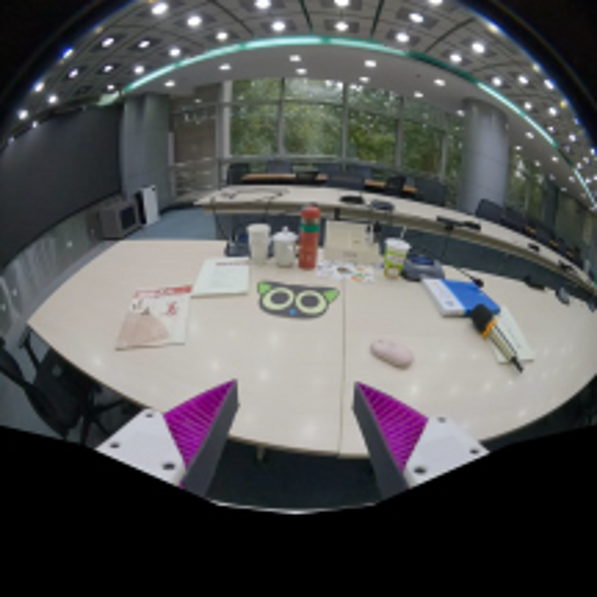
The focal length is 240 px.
Input: At which pixel can you see a pale table, and how far away, in cm?
Output: (277, 374), 49 cm
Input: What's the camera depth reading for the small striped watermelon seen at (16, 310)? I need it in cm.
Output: no small striped watermelon visible
Input: dist the small white oval mouse seen at (393, 352) to the spot at pixel (344, 150)? I need it in cm.
Output: 525
Input: Given the spot at pixel (263, 346) and the spot at pixel (355, 263), return the one closer to the camera.
Output: spot at pixel (263, 346)
